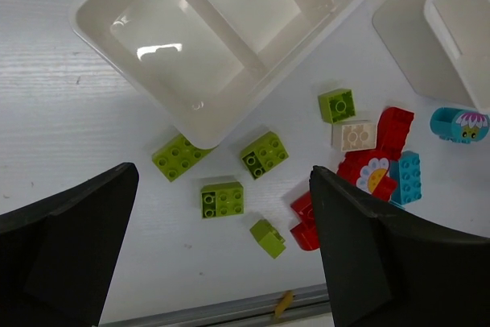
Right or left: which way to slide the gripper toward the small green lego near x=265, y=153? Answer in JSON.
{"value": "right"}
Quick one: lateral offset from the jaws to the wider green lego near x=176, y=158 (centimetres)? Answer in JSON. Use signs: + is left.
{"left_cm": 5.1}
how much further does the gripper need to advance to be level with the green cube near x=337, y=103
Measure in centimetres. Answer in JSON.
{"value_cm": 16.9}
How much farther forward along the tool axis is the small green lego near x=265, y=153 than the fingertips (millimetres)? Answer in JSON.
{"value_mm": 121}
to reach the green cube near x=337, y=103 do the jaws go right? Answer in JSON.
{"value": true}
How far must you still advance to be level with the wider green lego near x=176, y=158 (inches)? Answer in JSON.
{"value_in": 4.0}
